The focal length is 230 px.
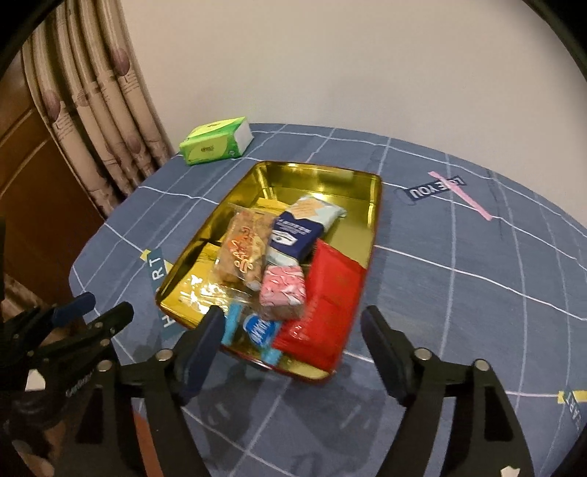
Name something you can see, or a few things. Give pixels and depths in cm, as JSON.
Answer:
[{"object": "green tissue pack", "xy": [217, 141], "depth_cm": 39.2}, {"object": "red pack", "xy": [327, 297], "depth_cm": 18.2}, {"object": "pink patterned snack", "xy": [283, 291], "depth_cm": 15.9}, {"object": "gold tin", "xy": [323, 180], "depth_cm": 29.4}, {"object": "navy cracker pack", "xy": [297, 235], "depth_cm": 22.9}]

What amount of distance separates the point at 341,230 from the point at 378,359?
0.666 feet

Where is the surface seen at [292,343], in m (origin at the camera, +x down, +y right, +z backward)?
(0.072, 0.000, -0.164)

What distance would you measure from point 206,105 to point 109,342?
0.702 meters

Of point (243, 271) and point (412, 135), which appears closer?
point (243, 271)

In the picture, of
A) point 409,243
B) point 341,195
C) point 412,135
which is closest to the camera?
point 409,243

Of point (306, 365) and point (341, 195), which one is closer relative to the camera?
point (306, 365)

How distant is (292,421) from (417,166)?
1.334 ft

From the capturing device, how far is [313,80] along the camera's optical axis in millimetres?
388

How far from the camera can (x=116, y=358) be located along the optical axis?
9.7 centimetres

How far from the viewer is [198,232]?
9.24 inches

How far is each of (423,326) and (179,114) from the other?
897 mm

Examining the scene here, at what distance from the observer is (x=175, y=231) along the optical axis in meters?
0.312

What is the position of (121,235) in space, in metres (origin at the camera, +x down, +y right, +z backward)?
(-0.026, -0.320, -0.338)

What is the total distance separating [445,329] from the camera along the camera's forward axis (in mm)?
175

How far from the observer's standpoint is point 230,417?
0.512ft

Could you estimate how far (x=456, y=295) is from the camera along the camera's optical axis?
0.634 ft

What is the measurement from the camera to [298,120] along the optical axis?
0.482m
